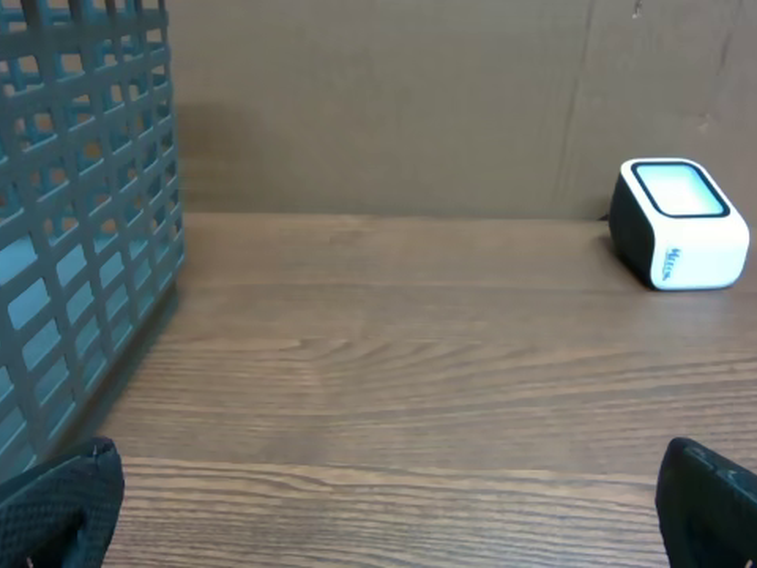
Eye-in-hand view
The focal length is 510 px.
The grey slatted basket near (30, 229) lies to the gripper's left.
